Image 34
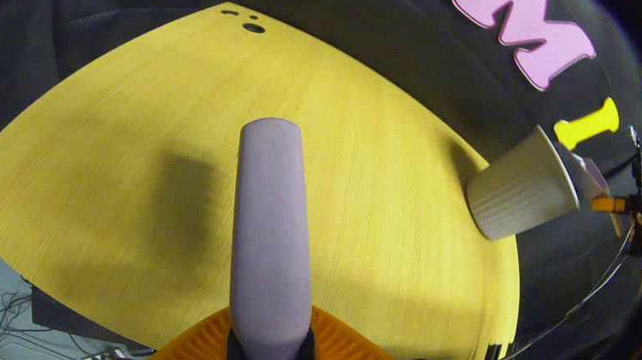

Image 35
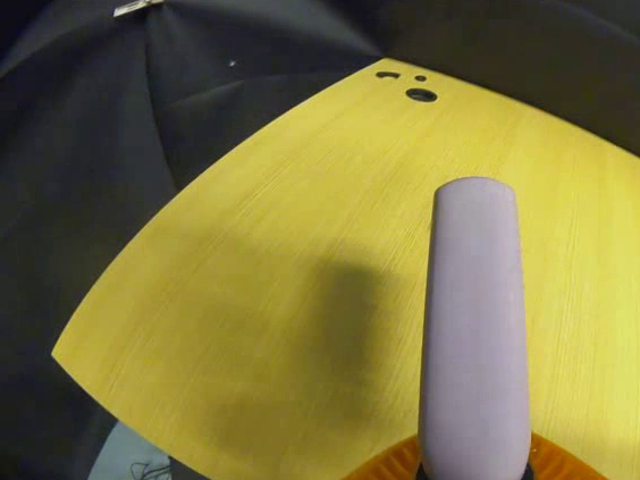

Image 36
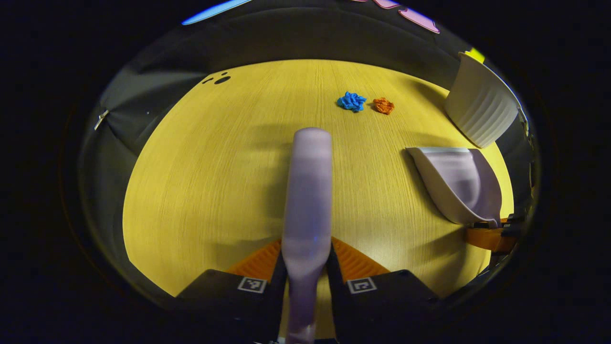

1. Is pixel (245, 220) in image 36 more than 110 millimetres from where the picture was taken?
Yep
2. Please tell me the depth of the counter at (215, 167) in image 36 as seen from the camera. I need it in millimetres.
179 millimetres
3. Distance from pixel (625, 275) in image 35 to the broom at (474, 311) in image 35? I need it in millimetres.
350 millimetres
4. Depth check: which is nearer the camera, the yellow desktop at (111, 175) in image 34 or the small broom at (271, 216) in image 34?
The small broom
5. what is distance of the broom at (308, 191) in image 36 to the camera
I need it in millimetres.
117 millimetres
